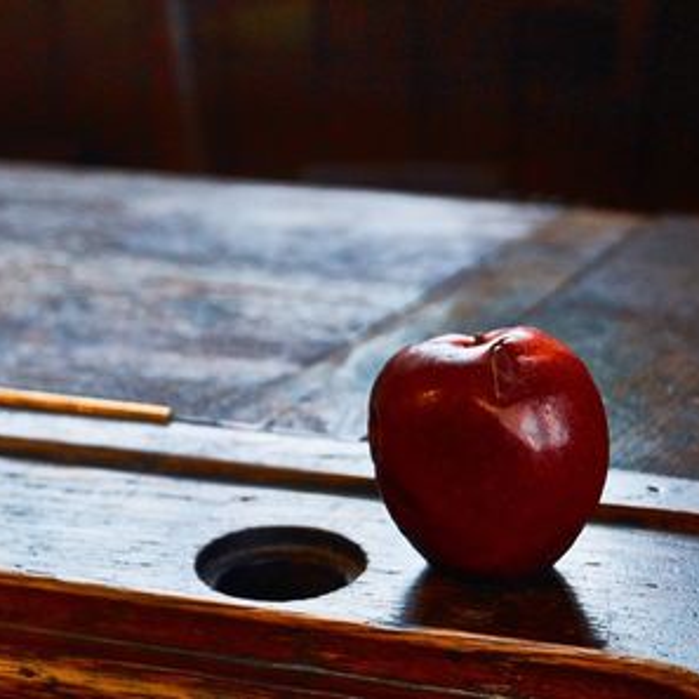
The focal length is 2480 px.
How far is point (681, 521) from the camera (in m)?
0.775
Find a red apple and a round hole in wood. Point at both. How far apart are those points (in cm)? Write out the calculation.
Red apple: at (490, 448), depth ≈ 70.4 cm
Round hole in wood: at (281, 563), depth ≈ 77.0 cm
Difference in the image plane ≈ 6.8 cm
Depth difference = 77.0 - 70.4 = 6.6 cm
Total distance = sqrt(difference in the image plane^2 + depth difference^2) = sqrt(6.8^2 + 6.6^2) = 9.5 cm
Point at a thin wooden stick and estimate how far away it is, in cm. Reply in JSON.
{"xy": [78, 405], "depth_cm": 89.0}
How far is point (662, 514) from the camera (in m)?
0.778
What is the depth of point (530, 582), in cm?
73.2
